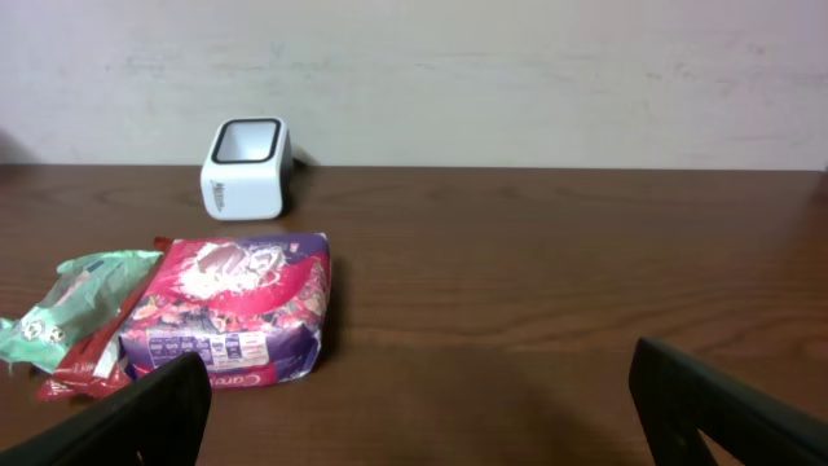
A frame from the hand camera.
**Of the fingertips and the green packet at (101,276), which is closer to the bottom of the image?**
The fingertips

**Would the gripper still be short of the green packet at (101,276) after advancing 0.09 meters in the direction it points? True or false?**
True

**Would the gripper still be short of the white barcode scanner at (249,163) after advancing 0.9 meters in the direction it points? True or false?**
False

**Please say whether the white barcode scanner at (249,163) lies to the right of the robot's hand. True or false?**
False

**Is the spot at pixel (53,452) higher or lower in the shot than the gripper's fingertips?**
Lower

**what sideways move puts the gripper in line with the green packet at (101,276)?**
24.8 centimeters to the left

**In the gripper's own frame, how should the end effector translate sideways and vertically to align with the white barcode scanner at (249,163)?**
18.1 centimeters to the left, then 5.4 centimeters down

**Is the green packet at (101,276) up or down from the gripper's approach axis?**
Down

